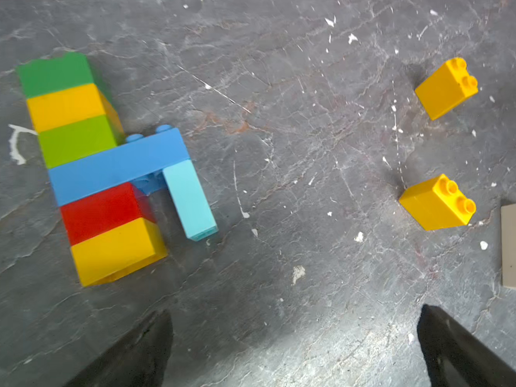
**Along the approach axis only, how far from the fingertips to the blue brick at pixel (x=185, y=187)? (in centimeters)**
6.1 cm

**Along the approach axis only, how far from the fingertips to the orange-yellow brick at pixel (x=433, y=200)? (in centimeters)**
8.9 cm

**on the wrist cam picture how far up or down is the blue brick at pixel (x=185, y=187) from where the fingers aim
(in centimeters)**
2.2 cm up

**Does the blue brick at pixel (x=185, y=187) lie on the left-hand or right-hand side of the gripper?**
left

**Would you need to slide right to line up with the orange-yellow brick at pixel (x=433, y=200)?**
yep

